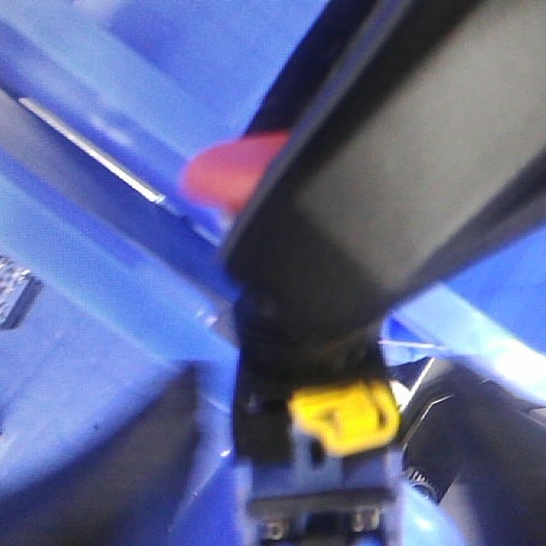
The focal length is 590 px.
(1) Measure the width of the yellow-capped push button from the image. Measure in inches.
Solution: 0.5
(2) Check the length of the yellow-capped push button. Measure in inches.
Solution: 0.8
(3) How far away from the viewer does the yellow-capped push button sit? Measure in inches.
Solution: 4.6
